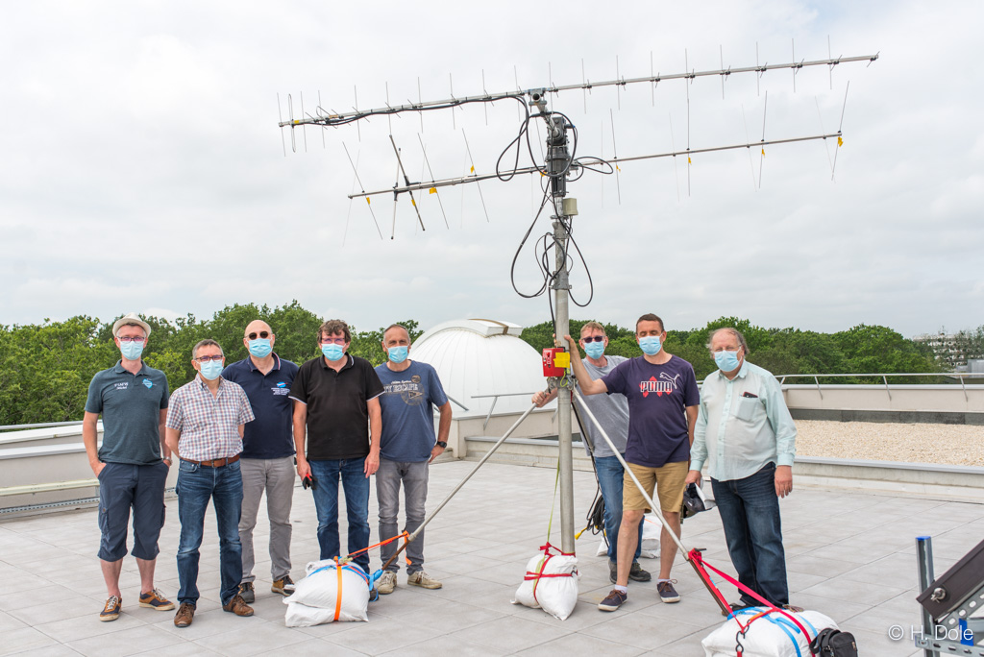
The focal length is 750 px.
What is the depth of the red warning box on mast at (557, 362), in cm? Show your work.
Edge pixels: (555, 346), (555, 377)
Real size ≈ 22.0 cm
Size in the image = 377 − 346 = 31 px
Distance = focal length × real size / size in the image = 750 × 22.0 / 31 = 532.3 cm
